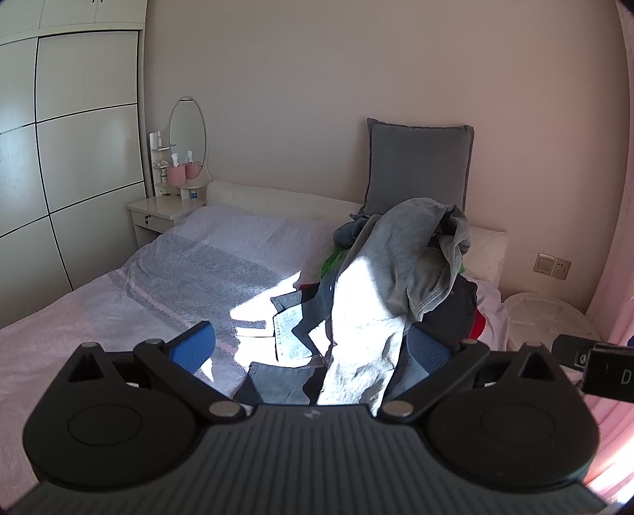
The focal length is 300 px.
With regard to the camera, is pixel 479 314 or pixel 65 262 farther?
pixel 65 262

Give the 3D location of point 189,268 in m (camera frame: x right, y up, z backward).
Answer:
(-0.480, -0.040, -1.095)

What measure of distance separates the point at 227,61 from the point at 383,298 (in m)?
1.403

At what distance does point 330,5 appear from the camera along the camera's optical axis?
939mm

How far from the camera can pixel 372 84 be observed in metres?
1.032

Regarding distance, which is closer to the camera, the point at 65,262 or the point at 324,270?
the point at 324,270

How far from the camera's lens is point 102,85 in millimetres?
1437

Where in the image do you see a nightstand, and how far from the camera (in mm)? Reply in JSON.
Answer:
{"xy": [159, 212], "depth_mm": 1510}

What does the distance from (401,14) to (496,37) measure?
0.388 metres

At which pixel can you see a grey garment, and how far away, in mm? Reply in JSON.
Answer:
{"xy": [396, 254], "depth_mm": 674}

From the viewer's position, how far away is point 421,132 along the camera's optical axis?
977 mm

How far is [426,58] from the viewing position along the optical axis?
89.1cm

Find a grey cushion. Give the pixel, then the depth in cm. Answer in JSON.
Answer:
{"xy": [418, 166], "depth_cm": 100.9}

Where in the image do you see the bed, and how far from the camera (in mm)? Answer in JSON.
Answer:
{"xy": [190, 277], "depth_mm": 1073}

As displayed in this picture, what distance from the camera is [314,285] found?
2.937 ft

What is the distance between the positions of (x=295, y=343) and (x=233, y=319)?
0.245m

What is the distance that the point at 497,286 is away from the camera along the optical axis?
1.032 meters

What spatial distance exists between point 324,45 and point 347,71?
16.8 centimetres

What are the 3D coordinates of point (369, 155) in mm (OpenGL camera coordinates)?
(235, 427, -1159)

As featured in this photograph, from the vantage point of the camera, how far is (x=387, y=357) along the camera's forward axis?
60.7 centimetres

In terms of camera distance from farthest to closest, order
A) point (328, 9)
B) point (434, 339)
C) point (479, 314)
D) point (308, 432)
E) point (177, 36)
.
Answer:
point (177, 36), point (328, 9), point (479, 314), point (434, 339), point (308, 432)

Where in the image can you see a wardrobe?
[60,159]
